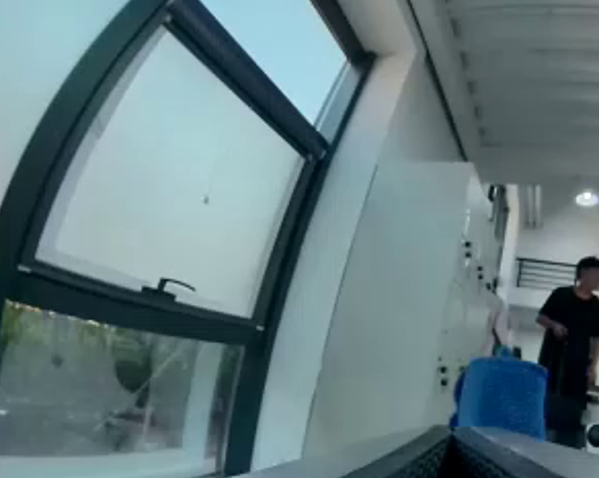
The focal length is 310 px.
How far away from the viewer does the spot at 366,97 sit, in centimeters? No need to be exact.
Roughly 160 cm.

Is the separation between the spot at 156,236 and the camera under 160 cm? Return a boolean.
True

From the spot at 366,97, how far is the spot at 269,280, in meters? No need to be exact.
Roughly 1.05 m.

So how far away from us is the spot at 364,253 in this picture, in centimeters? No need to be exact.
Roughly 123 cm.

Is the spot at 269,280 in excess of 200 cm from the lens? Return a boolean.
False

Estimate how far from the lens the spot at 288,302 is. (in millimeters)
Roughly 1365 mm.

